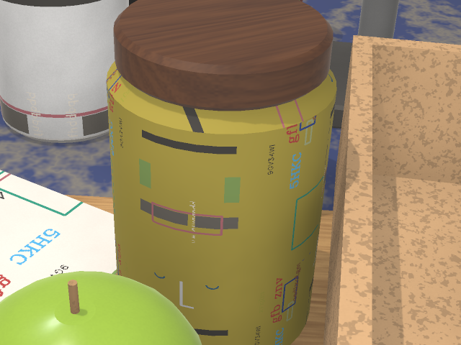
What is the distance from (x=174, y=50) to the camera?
232 mm

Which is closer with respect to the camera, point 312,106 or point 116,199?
point 312,106

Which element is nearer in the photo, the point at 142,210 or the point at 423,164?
the point at 142,210

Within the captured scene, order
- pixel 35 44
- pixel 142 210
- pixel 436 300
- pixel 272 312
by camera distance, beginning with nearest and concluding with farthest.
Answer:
pixel 142 210, pixel 272 312, pixel 436 300, pixel 35 44

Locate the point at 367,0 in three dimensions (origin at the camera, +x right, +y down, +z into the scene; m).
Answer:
(0.079, -0.099, 0.448)

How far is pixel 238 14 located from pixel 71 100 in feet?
0.573

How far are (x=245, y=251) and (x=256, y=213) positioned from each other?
0.59 inches

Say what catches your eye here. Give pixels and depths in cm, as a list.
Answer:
- jar (222, 159): 23.6 cm

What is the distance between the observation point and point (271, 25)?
25.1 cm

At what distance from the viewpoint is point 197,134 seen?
9.12 inches

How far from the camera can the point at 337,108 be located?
1.455 feet

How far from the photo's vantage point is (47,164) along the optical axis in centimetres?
40.8

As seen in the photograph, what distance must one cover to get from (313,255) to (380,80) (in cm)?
12.5

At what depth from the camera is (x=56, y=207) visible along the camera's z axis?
0.376m

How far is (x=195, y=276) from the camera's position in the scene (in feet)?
0.858

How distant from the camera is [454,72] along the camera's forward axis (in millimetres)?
369

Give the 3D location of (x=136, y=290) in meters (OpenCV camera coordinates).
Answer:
(-0.028, 0.035, 0.229)
